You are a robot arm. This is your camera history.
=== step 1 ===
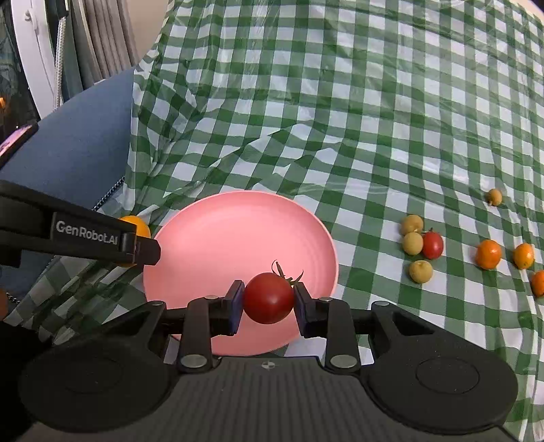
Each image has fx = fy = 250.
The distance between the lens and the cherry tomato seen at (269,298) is 5 in.
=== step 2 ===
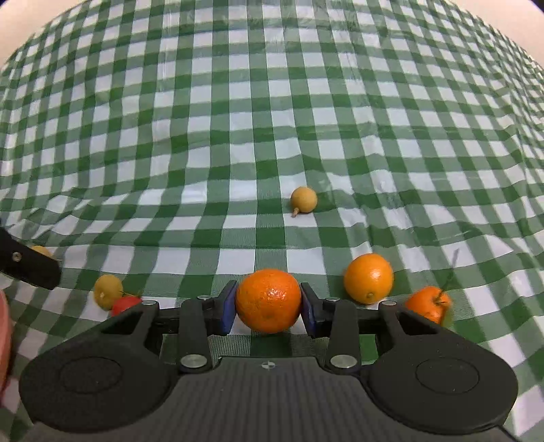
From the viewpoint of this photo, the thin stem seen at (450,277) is 7 in away.
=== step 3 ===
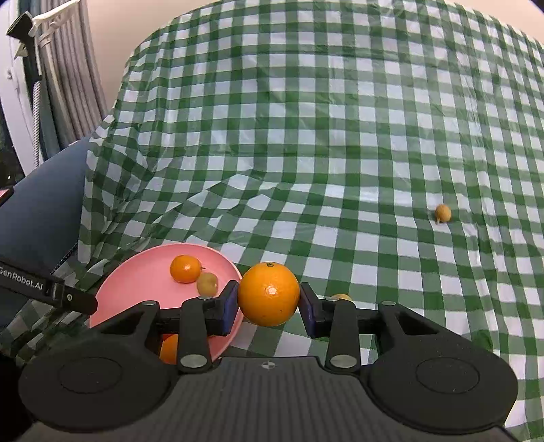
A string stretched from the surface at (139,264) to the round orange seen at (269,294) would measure 11 in.
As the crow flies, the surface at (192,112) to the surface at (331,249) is 16 in.
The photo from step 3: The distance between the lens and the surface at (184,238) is 15 in.
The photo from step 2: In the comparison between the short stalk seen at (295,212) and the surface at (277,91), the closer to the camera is the short stalk seen at (295,212).
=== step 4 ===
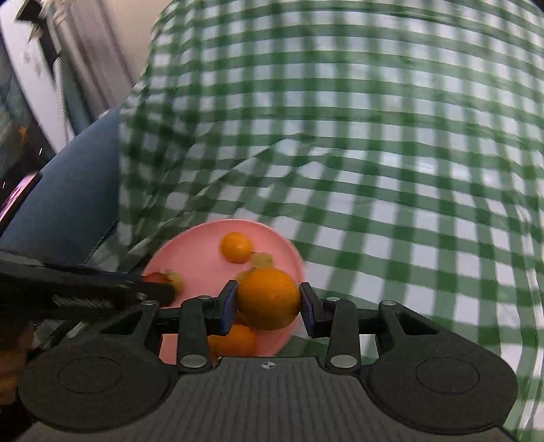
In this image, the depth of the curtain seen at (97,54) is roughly 23 in.
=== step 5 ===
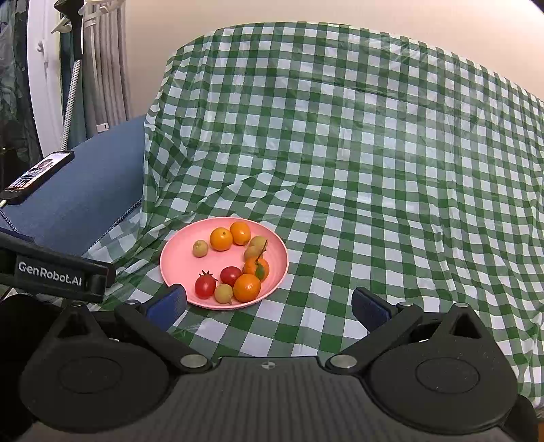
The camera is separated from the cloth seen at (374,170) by 23 in.
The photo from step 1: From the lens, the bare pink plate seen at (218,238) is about 12 in away.
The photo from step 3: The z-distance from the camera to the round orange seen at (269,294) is 5 in.
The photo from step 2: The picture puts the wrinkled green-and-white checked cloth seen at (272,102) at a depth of 14 in.
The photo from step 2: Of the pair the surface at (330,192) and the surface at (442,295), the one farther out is the surface at (330,192).
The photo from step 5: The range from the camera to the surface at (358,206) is 22 in.
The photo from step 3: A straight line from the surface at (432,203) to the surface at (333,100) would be 11 in long.
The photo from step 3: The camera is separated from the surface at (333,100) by 18 in.
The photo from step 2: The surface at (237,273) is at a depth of 8 in.
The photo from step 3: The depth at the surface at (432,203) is 15 in.
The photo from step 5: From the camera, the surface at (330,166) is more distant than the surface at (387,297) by 10 in.
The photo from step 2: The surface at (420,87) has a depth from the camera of 13 in.
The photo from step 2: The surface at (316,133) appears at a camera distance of 13 in.
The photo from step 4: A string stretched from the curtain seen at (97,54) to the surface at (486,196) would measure 46 in.
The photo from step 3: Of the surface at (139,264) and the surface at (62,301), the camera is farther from the surface at (139,264).
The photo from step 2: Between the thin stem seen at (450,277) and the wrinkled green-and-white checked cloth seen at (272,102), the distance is 13 in.
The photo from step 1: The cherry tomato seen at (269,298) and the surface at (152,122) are 15 in apart.
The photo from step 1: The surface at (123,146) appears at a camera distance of 12 in.
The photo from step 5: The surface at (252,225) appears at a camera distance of 18 in.
